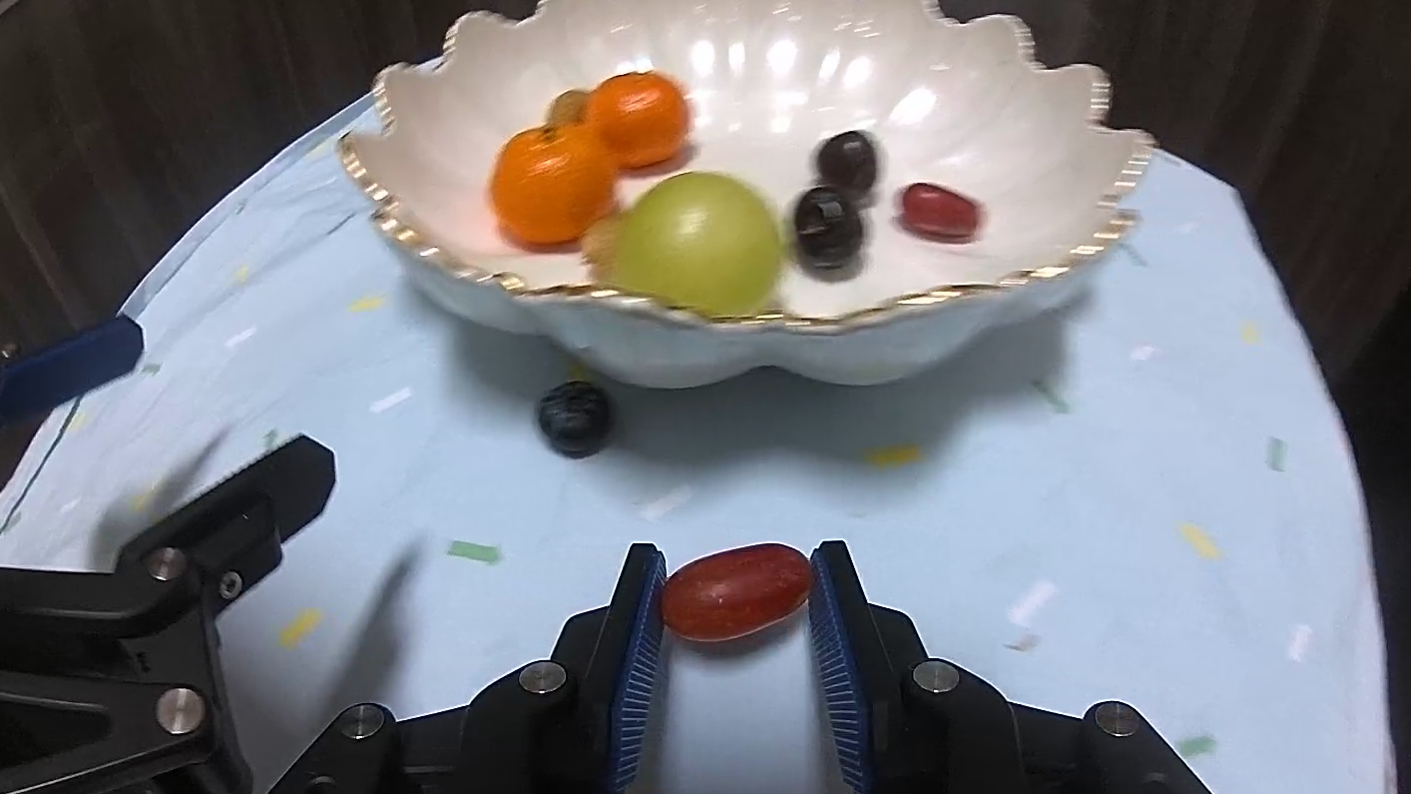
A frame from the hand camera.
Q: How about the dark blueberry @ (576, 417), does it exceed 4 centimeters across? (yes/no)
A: no
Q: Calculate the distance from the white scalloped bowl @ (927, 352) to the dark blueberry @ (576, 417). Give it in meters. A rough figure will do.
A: approx. 0.09 meters
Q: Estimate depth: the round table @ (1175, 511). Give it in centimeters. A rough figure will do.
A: approx. 15 centimeters
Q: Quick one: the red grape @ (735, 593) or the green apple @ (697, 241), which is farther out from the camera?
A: the green apple
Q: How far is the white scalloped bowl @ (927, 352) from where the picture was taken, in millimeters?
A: approx. 131 millimeters
